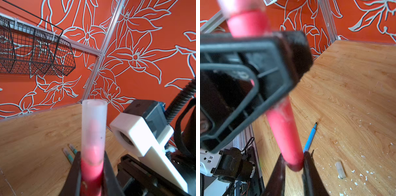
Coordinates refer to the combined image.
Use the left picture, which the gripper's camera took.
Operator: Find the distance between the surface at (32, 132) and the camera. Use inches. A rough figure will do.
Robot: 19 in.
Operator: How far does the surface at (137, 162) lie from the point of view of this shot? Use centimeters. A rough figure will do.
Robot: 15 cm.
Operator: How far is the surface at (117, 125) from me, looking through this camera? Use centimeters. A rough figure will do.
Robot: 11 cm.
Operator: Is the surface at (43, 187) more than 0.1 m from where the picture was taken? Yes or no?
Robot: Yes.
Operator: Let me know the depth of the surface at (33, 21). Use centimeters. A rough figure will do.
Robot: 39 cm.
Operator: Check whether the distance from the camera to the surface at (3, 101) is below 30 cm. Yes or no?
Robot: No.
